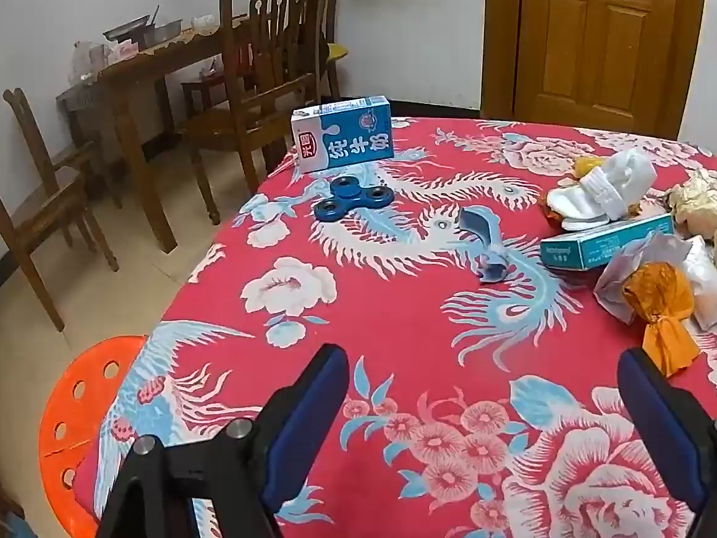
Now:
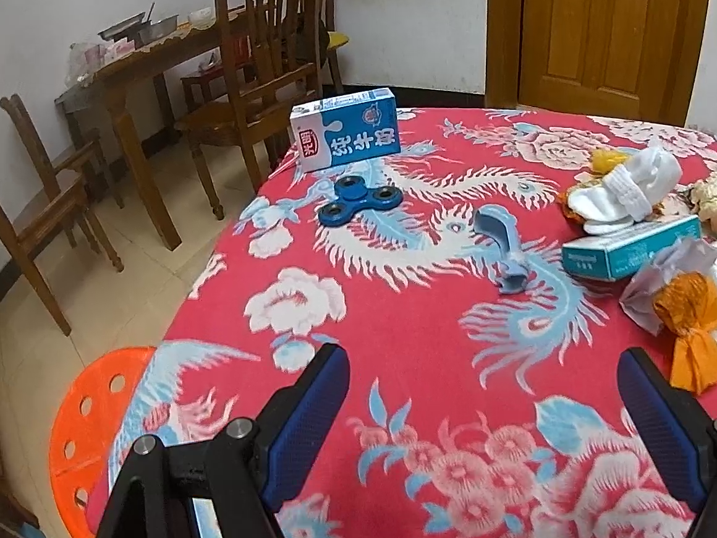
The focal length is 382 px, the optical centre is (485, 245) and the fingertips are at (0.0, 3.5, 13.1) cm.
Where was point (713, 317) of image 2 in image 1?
[683, 306]
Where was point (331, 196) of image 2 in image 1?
[327, 195]
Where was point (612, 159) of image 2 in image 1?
[591, 164]
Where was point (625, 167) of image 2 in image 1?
[601, 169]
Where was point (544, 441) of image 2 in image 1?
[518, 416]
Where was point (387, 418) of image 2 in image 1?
[370, 391]
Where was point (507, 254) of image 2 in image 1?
[488, 246]
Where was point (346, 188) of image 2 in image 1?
[341, 187]
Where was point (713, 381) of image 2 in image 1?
[684, 366]
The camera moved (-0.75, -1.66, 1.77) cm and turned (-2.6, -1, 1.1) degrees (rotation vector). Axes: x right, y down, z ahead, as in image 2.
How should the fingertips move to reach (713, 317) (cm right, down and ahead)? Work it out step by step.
Match in image 1: (683, 306)
Lens distortion: too large to triangulate
Depth ≈ 19.1 cm
Right of the camera ≈ 13.3 cm
Down from the camera ≈ 4.2 cm
From the fingertips = (right, down, depth) − fingertips = (13.3, 4.2, 19.1) − (0.0, 3.5, 13.1) = (13.3, 0.7, 6.0) cm
Between the fingers? no
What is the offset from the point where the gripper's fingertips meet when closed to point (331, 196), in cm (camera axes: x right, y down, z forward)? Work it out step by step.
Match in image 1: (327, 195)
Lens distortion: too large to triangulate
Depth ≈ 32.1 cm
Right of the camera ≈ -13.8 cm
Down from the camera ≈ -4.4 cm
From the fingertips = (right, down, depth) − fingertips = (-13.8, -4.4, 32.1) − (0.0, 3.5, 13.1) = (-13.8, -7.9, 19.0) cm
Between the fingers? no
